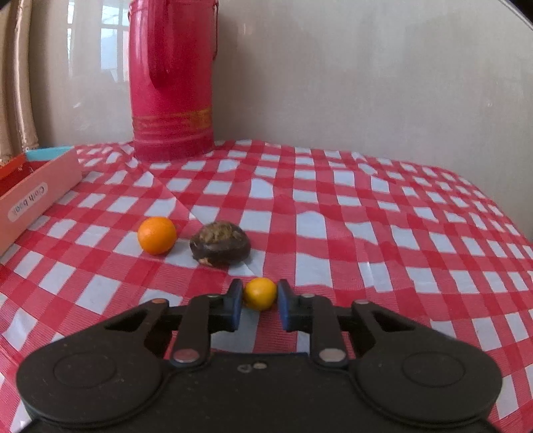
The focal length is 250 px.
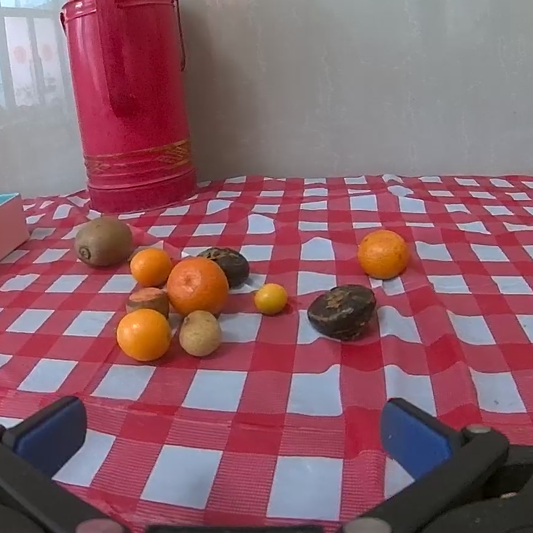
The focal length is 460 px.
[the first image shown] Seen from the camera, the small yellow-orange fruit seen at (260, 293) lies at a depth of 0.140 meters.
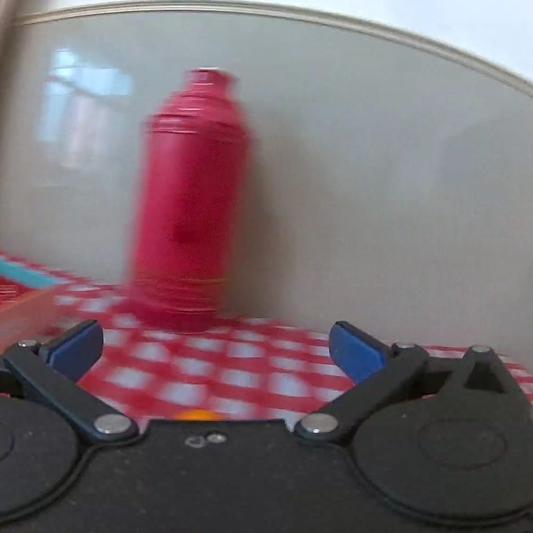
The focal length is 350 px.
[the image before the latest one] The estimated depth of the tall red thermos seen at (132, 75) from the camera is 0.473 meters.
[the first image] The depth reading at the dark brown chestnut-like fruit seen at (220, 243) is 0.179 meters.
